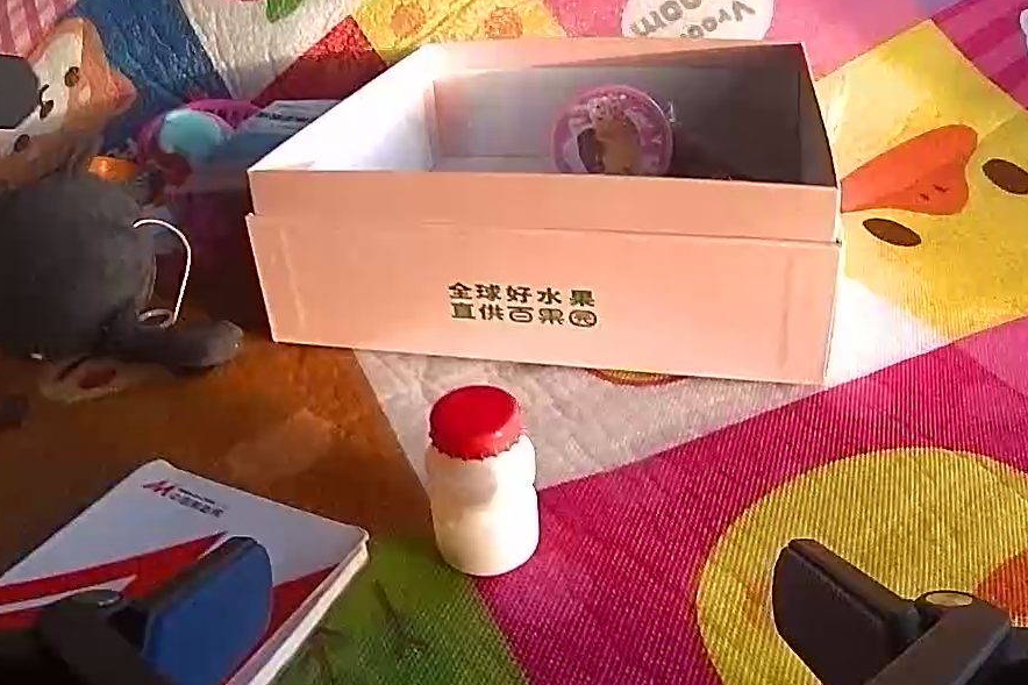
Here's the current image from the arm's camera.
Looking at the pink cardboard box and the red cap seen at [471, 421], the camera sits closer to the red cap.
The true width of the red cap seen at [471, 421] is 0.8 inches.
